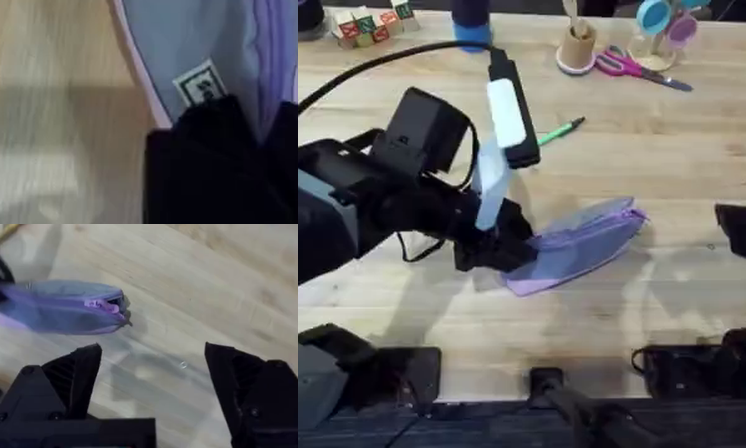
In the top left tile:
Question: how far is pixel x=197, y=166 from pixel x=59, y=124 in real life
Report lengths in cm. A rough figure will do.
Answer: Estimated: 12 centimeters.

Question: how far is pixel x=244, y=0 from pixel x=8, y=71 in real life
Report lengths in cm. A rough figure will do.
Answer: Estimated: 13 centimeters.

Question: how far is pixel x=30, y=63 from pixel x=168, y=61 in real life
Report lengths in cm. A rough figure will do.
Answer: Estimated: 8 centimeters.

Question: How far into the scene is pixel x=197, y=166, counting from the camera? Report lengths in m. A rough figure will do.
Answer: 0.15 meters, roughly.

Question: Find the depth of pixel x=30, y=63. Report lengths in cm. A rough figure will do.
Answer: 25 centimeters.

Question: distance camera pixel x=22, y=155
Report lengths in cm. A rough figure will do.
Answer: Estimated at 24 centimeters.

